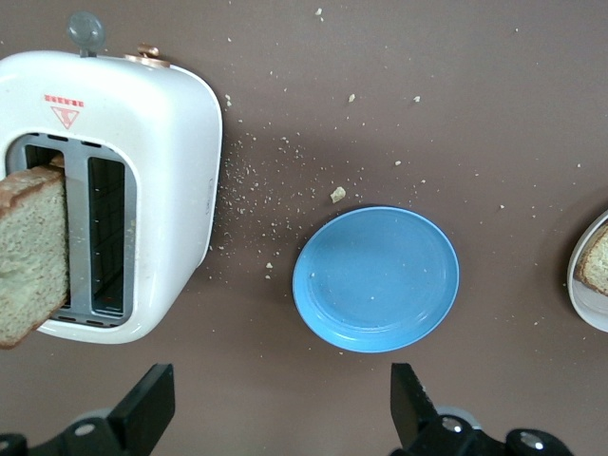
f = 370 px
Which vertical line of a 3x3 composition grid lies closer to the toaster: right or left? left
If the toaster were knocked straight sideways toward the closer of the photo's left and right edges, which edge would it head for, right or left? left
